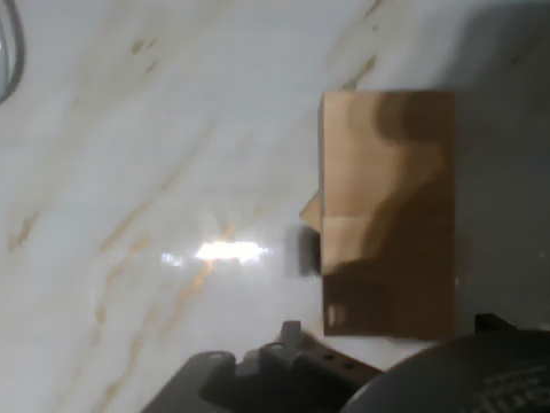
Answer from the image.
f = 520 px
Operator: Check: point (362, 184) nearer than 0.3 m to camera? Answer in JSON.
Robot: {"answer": true}
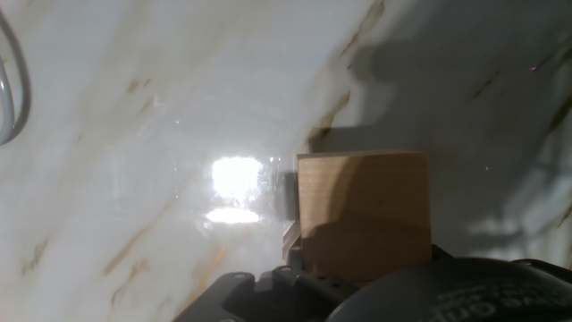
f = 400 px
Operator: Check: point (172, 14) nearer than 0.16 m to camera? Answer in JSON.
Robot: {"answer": false}
